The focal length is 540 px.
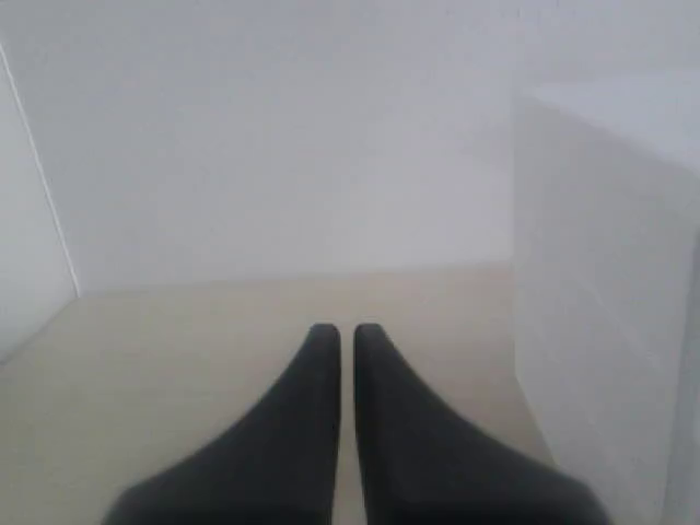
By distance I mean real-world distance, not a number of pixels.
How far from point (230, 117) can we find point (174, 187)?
0.312 feet

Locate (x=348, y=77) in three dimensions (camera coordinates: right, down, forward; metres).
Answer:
(0.001, -0.148, 0.496)

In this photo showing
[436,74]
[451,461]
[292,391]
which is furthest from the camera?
[436,74]

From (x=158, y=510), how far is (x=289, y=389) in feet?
0.116

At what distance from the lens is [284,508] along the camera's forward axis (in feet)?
0.169

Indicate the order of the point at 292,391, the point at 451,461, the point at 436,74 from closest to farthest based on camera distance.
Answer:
the point at 451,461 → the point at 292,391 → the point at 436,74

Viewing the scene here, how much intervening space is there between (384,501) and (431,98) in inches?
18.97

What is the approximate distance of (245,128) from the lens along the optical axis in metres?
0.518

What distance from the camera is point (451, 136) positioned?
51.5 cm

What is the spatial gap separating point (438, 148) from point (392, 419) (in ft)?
1.527

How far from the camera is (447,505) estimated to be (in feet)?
0.165

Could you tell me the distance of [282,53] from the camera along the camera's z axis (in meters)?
0.490

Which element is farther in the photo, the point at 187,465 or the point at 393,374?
the point at 393,374

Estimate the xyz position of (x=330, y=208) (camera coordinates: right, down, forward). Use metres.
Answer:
(-0.017, -0.030, 0.548)

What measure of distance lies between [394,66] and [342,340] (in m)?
0.428

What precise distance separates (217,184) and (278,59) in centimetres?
13.8

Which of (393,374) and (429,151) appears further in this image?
(429,151)

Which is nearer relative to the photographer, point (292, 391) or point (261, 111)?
point (292, 391)

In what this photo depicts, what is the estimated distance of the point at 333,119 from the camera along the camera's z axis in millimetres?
511

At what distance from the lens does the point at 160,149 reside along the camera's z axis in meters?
0.531

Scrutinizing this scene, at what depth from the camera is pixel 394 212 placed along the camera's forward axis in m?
0.547

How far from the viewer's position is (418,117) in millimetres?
509

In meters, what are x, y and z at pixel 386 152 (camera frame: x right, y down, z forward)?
(0.038, -0.083, 0.523)
